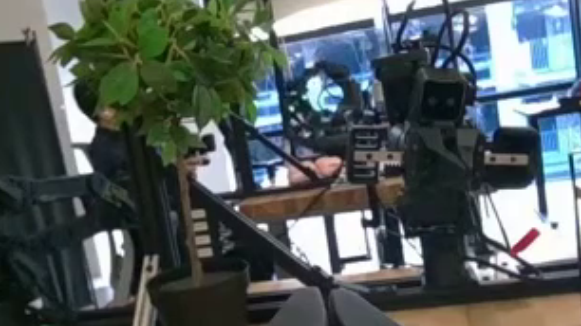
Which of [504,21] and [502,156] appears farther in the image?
[504,21]

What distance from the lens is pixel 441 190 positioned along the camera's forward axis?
2.430 ft

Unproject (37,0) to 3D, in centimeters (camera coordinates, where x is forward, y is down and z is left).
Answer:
(345.2, -89.2, 140.1)

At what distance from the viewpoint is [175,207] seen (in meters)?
0.771

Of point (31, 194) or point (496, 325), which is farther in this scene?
point (31, 194)

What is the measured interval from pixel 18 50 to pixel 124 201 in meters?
2.901

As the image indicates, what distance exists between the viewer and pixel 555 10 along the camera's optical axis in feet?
12.929

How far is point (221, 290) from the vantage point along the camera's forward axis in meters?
0.667

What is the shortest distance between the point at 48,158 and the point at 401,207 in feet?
10.209

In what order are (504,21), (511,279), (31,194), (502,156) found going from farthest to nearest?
(504,21), (31,194), (511,279), (502,156)

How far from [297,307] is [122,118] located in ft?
1.904

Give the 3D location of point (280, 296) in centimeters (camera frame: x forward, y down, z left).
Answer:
(81.0, 17.8, 1.4)

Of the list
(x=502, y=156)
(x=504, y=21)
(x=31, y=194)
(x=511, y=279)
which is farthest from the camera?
(x=504, y=21)

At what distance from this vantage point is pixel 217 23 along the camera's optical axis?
2.091 feet

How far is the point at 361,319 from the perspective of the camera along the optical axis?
8.9 cm

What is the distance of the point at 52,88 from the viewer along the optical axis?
3460mm

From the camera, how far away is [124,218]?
0.955 meters

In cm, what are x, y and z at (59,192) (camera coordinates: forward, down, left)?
(95.0, 4.6, 35.8)

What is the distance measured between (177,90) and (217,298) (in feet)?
0.745

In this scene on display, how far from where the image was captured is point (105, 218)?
0.978 meters

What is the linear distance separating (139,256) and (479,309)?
450 millimetres

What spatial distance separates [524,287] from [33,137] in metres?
3.263
